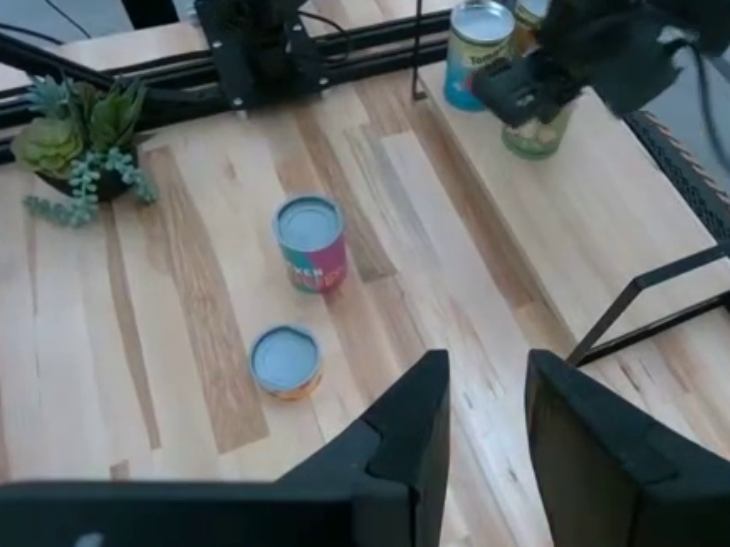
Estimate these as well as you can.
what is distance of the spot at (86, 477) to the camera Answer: Estimated at 50.1 cm.
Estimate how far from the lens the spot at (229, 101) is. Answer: I'd say 68.4 cm.
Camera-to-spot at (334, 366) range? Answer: It's about 53.9 cm away.
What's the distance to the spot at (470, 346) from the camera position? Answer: It's about 54.3 cm away.
